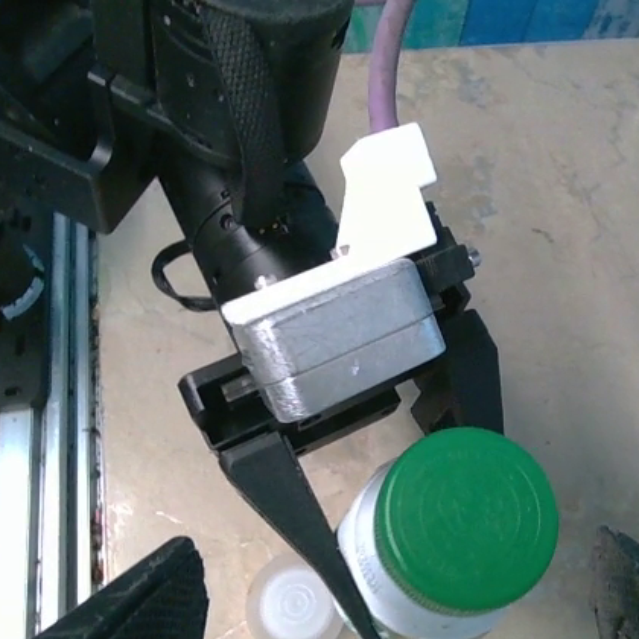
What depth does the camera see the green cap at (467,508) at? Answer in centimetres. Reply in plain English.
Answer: Measured from the camera, the green cap at (467,508) is 12.7 cm away.
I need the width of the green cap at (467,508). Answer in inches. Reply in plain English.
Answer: Side to side, the width of the green cap at (467,508) is about 1.6 in.
